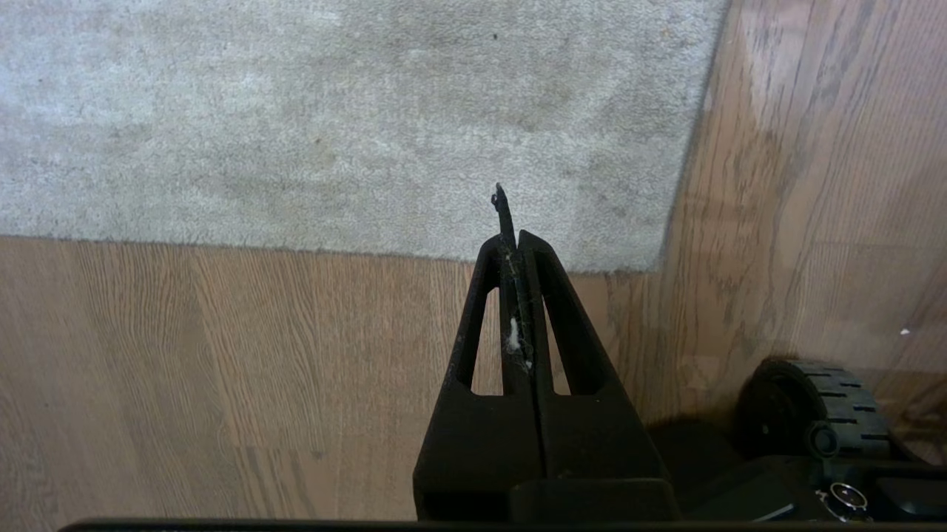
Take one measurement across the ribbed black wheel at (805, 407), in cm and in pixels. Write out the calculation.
Actual size ≈ 13.6 cm
Edges: (738, 406), (878, 410)
Size in the image = √((878 − 738)² + (410 − 406)²) = 140 px
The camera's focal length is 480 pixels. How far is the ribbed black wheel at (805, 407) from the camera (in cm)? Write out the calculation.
Depth = focal length × actual size ÷ size in the image = 480 × 13.6 ÷ 140 = 46.6 cm
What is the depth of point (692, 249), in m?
0.48
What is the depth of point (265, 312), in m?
0.53
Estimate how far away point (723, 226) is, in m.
0.47
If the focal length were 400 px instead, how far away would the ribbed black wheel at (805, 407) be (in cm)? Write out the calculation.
Depth = focal length × actual size ÷ size in the image = 400 × 13.6 ÷ 140 = 38.9 cm
